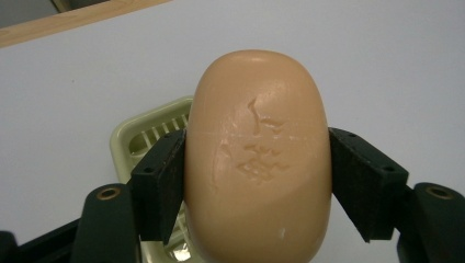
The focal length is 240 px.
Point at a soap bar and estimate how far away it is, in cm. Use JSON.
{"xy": [257, 169], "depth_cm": 7.5}
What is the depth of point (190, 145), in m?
0.083
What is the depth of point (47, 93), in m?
0.240
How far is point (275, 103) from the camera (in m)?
0.081
